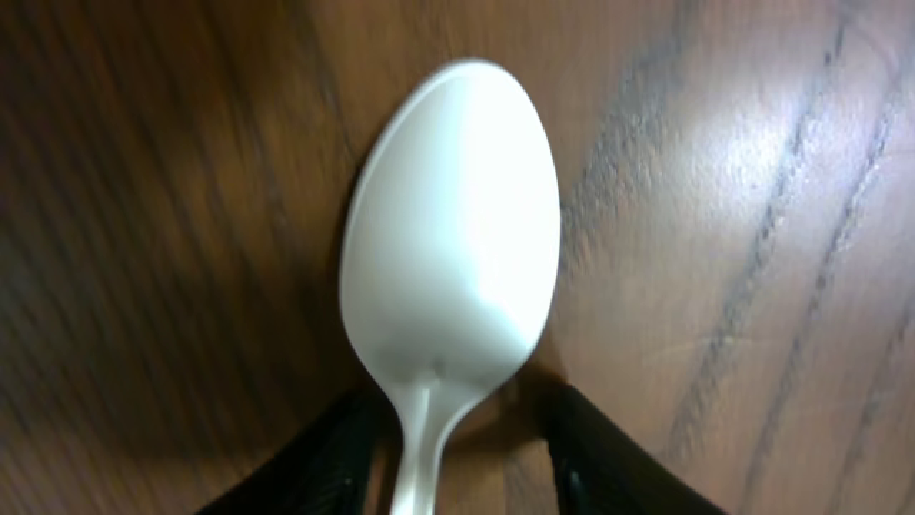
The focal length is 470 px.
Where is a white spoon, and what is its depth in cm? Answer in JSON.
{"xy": [452, 223], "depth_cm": 7.8}
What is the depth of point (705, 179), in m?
0.078
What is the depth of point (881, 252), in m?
0.083
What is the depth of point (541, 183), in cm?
7.6
